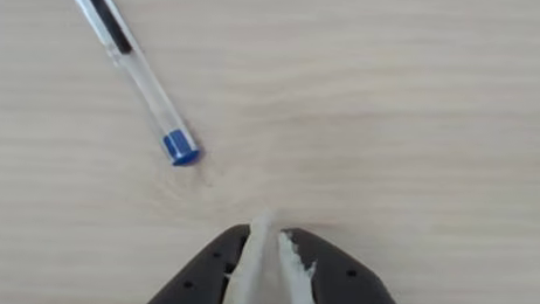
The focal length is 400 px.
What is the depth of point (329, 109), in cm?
12.7
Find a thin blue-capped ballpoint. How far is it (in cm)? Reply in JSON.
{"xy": [112, 34], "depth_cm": 13.4}
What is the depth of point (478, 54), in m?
0.124
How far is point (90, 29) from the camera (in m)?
0.137
